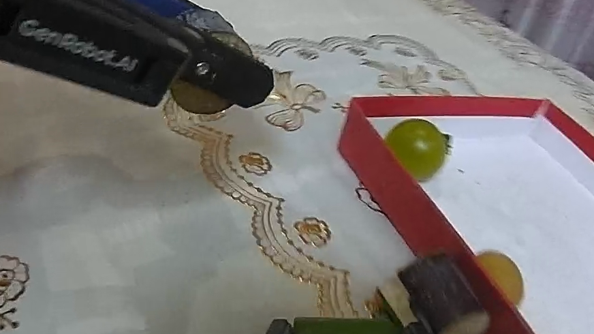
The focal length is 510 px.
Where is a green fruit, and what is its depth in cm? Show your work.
Position in the image: (421, 146)
Edges: (397, 124), (440, 167)
Size in pixels = √((440 - 397)² + (167 - 124)²) = 61 px
Real size ≈ 3.4 cm
Distance from the camera = focal length · real size / size in pixels = 510 · 3.4 / 61 = 28.4 cm
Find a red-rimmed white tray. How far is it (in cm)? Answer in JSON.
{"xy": [530, 187], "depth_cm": 32.1}
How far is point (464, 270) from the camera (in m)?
0.203
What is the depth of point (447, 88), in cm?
41.0
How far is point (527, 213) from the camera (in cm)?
29.7
